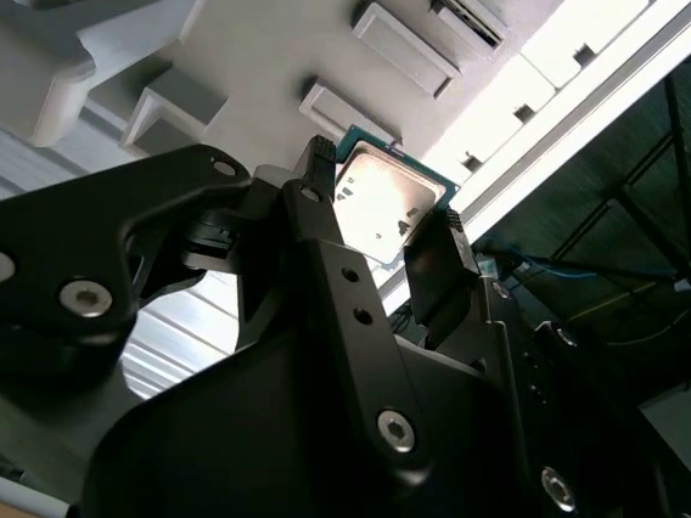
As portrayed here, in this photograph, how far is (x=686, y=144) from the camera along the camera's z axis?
1.128m

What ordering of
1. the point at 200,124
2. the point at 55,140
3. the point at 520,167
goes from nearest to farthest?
the point at 55,140 < the point at 200,124 < the point at 520,167

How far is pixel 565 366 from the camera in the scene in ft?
0.359

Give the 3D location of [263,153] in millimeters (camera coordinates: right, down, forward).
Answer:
(-48, -62, 281)

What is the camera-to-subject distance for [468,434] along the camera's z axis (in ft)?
0.260

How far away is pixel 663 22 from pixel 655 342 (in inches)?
59.84

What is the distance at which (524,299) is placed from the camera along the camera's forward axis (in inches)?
53.61

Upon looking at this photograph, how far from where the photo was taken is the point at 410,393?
0.073 metres

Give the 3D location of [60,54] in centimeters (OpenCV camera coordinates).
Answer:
(-7.3, -5.2, 12.1)

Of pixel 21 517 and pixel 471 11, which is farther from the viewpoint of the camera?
pixel 21 517

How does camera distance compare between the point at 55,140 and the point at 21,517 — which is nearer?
the point at 55,140

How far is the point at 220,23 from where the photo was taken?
24.1cm

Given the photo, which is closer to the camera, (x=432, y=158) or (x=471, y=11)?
(x=471, y=11)

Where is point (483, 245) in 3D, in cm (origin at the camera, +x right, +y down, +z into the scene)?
(37.8, -3.9, 131.8)

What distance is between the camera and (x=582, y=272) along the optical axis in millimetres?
1192

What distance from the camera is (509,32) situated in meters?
0.215

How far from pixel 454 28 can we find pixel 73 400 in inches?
8.53

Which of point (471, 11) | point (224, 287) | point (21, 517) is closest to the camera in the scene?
point (471, 11)

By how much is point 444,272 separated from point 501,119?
169 mm

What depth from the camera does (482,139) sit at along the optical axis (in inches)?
10.95

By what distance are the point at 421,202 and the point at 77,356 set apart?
10.6 cm

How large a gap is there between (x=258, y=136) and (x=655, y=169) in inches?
46.87

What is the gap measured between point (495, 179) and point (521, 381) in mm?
224
